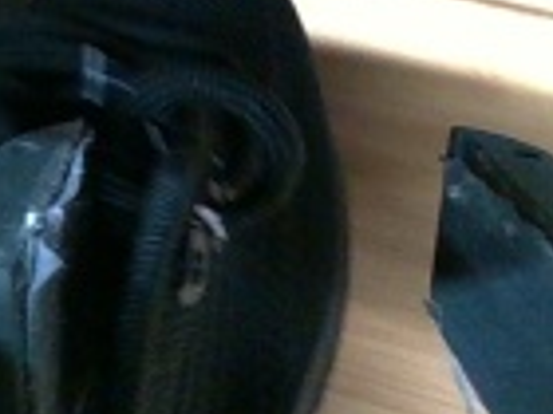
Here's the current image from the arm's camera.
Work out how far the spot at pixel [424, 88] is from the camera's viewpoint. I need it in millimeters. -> It's about 260 mm away.
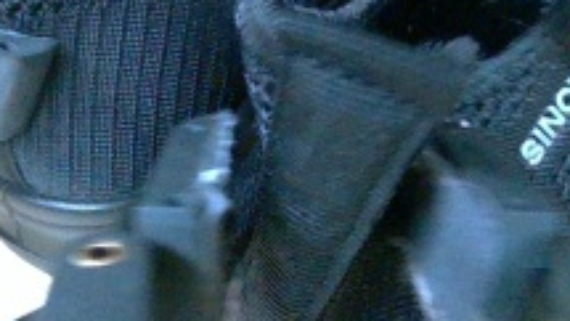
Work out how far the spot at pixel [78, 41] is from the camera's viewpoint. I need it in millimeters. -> It's about 125 mm away.
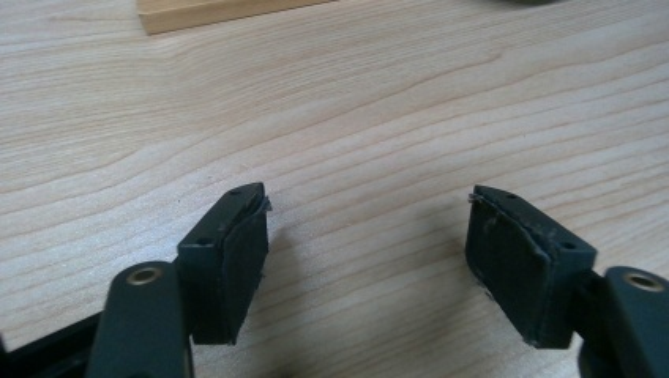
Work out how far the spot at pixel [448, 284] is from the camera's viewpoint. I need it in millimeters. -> It's about 107 mm away.
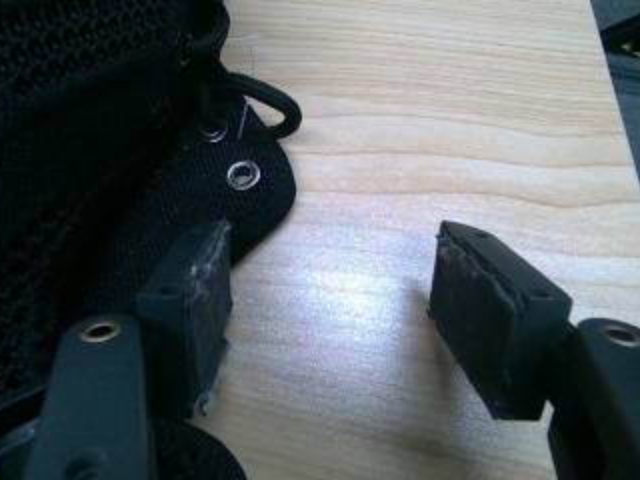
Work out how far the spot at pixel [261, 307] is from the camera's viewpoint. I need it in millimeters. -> It's about 109 mm away.
